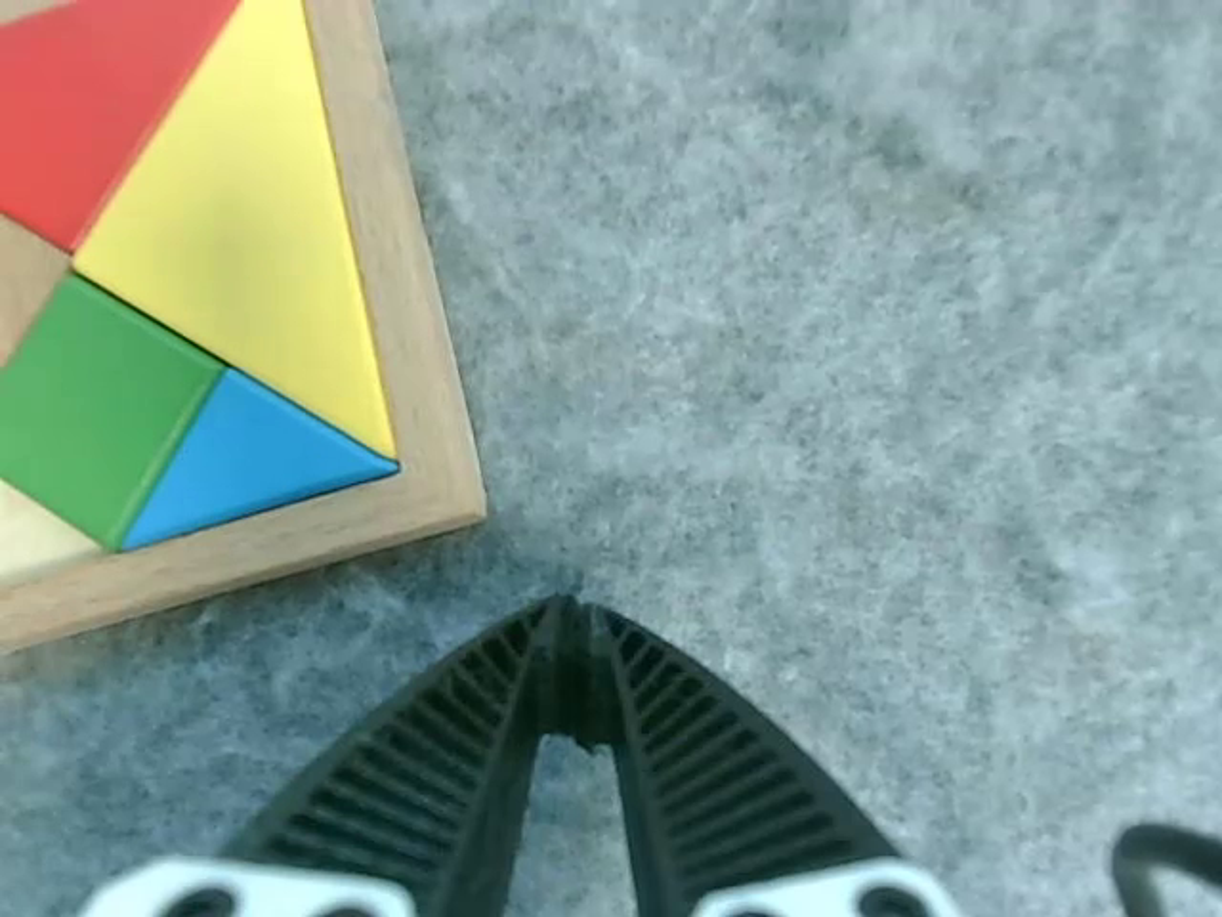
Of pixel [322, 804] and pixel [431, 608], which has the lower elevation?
Pixel [431, 608].
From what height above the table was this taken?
Roughly 13.4 cm.
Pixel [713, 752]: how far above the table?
Roughly 3.7 cm.
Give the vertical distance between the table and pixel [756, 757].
Roughly 3.7 cm.
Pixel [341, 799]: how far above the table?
Roughly 4.7 cm.
